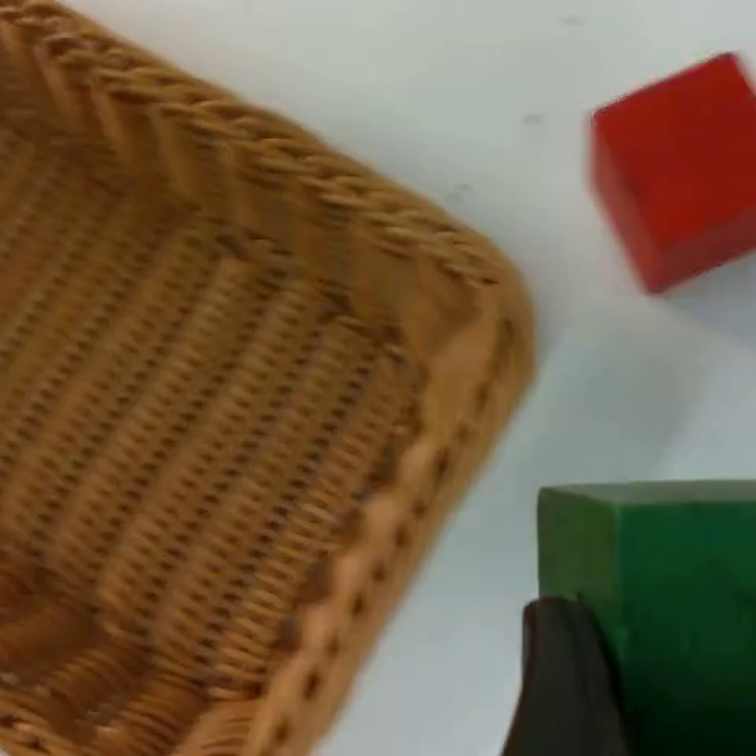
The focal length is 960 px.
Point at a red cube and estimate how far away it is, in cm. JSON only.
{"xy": [695, 166], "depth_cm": 28.6}
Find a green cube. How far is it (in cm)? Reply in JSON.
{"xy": [744, 615], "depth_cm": 9.9}
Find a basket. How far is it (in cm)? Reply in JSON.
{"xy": [397, 298], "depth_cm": 31.1}
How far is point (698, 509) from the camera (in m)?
0.100
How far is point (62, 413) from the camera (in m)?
0.343
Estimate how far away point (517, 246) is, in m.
0.341
